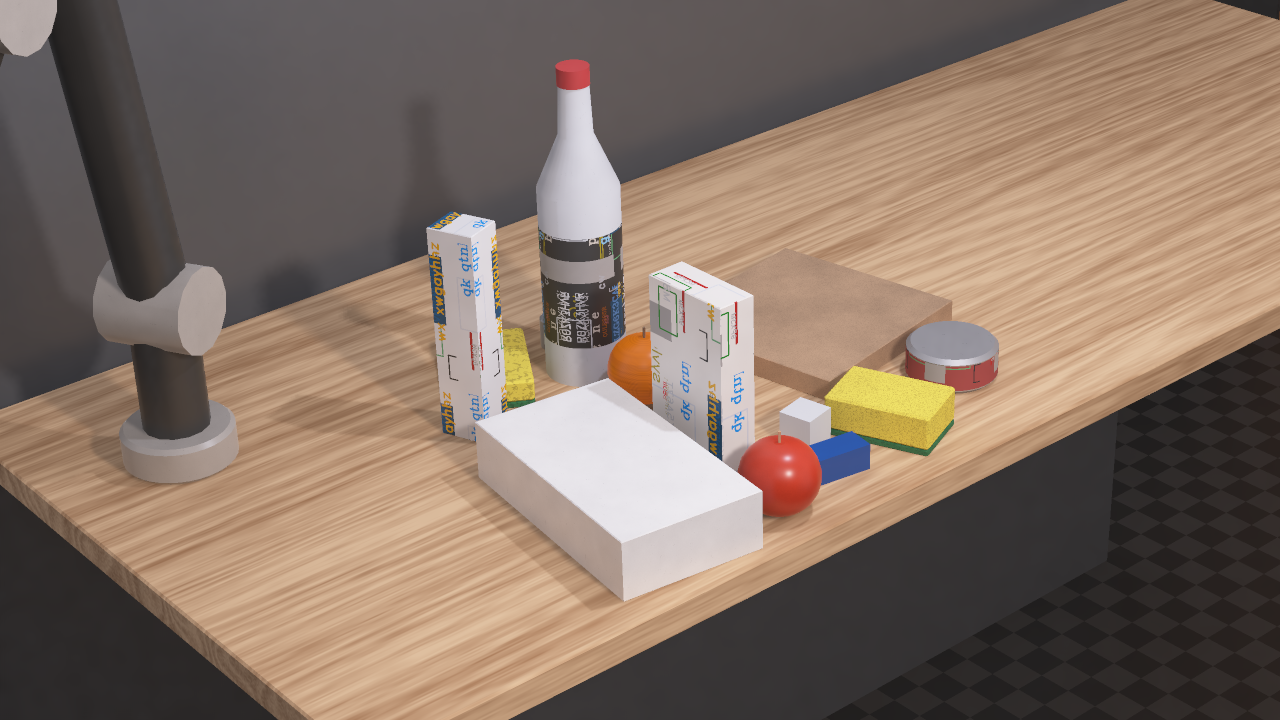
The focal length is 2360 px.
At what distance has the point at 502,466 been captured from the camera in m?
1.994

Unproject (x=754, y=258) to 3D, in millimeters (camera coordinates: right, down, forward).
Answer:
(117, -104, 2412)

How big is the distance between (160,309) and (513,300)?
46.1 centimetres

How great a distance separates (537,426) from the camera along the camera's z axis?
200.6 cm

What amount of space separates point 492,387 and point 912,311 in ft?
1.407

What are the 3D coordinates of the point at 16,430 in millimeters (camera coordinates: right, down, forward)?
(-566, 64, 2143)

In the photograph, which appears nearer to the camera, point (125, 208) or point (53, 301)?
point (125, 208)

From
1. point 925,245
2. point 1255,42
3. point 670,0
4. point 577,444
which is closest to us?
point 577,444

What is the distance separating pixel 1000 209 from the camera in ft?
8.196

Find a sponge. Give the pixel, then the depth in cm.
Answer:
(891, 410), 204.9 cm

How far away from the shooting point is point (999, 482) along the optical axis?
10.856 ft

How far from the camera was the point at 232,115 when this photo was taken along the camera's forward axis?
2274 mm

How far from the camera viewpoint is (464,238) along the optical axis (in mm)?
2002

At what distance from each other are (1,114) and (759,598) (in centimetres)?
129.9

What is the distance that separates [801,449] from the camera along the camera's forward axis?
195.0 centimetres

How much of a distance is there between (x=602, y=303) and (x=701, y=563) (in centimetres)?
33.9

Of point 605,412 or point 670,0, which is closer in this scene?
point 605,412

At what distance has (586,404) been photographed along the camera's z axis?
2038 mm
